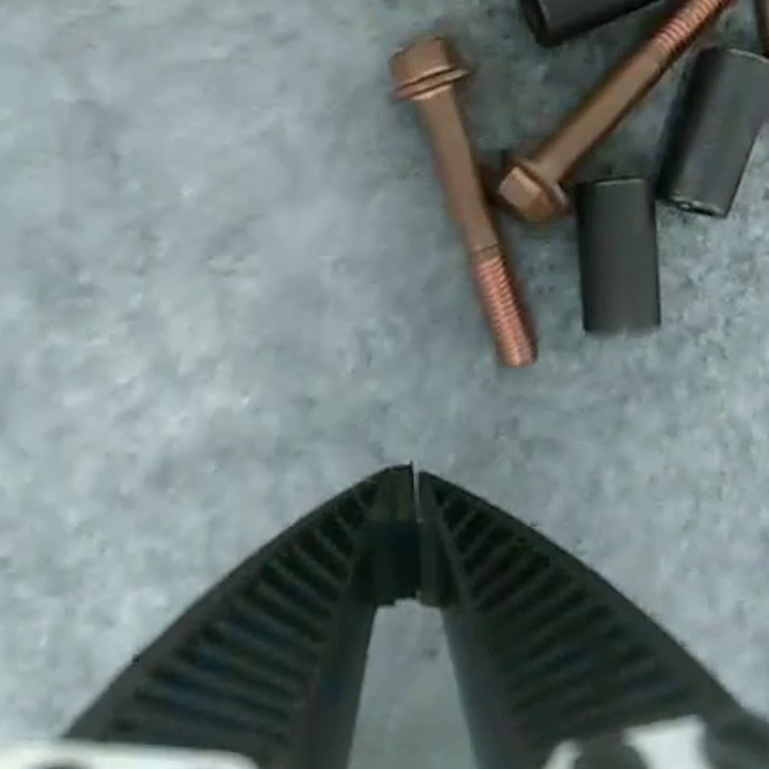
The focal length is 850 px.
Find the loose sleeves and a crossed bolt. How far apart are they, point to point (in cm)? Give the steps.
Loose sleeves: at (619, 251), depth ≈ 18.9 cm
Crossed bolt: at (623, 94), depth ≈ 18.9 cm
Difference in the image plane ≈ 3.5 cm
Depth difference = 18.9 − 18.9 = 0.0 cm
Distance = √(difference in the image plane² + depth difference²) = √(3.5² + 0.0²) = 3.5 cm
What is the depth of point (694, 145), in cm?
18.8
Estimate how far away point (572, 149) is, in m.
0.19
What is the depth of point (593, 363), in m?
0.21
